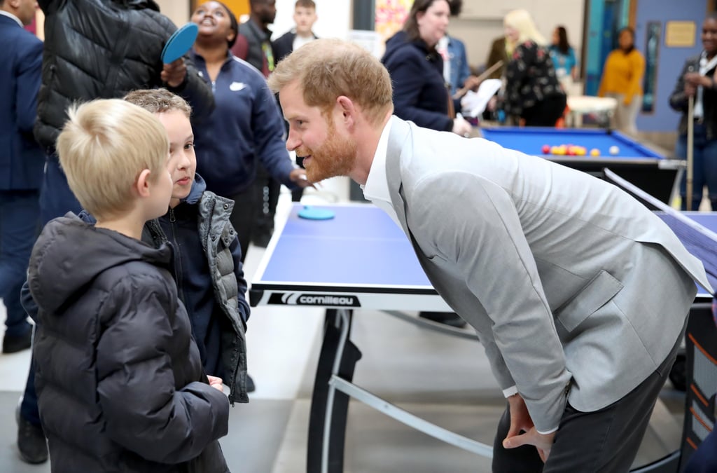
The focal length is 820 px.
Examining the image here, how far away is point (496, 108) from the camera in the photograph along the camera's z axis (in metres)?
9.12

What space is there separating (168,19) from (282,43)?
12.6 feet

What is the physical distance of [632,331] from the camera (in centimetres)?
166

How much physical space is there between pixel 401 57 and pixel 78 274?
3.32 m

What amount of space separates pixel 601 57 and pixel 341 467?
1028cm

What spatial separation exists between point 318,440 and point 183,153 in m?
1.29

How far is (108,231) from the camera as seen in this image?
1.40m

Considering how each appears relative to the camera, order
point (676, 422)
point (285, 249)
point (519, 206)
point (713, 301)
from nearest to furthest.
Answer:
point (519, 206) → point (713, 301) → point (285, 249) → point (676, 422)

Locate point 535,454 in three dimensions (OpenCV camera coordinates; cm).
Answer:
(45, 55, 207)

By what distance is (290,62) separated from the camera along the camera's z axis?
163cm

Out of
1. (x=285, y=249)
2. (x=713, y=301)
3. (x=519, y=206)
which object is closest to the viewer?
(x=519, y=206)

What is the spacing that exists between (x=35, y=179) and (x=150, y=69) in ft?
3.44

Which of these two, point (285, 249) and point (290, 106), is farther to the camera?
point (285, 249)

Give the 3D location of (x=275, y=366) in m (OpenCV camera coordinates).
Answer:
(-0.40, 0.63, 3.97)

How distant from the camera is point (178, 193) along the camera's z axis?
1.84m

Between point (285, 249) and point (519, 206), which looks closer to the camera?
point (519, 206)

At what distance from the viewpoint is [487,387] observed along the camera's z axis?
12.6ft

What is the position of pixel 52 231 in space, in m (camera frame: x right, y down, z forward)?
(-0.54, -0.01, 1.44)

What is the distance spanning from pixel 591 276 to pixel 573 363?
190mm

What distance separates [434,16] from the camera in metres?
4.44

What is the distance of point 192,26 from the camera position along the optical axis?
93.5 inches

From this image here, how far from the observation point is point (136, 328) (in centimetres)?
134

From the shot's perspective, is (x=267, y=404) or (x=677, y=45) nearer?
(x=267, y=404)
